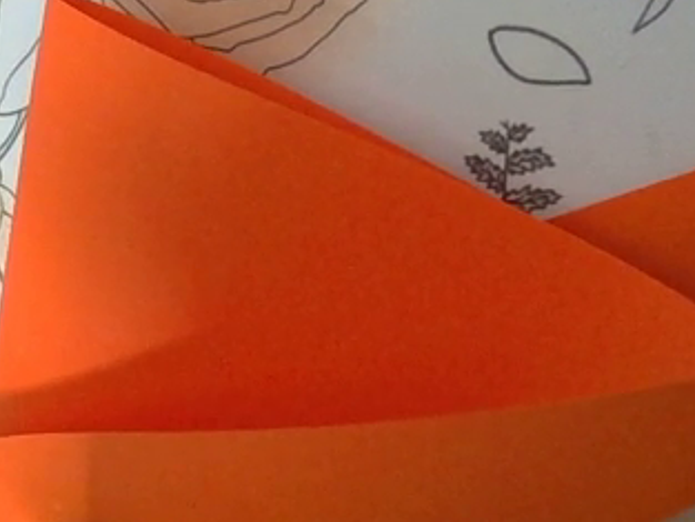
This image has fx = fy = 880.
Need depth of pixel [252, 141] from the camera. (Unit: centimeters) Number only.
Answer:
8.1
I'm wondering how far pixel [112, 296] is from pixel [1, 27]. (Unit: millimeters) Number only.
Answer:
35
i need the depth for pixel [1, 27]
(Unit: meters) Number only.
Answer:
0.098
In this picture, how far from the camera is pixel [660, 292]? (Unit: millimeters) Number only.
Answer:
73
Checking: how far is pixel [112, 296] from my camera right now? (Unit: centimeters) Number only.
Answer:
9.2
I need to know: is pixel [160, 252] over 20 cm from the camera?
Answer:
Nope.
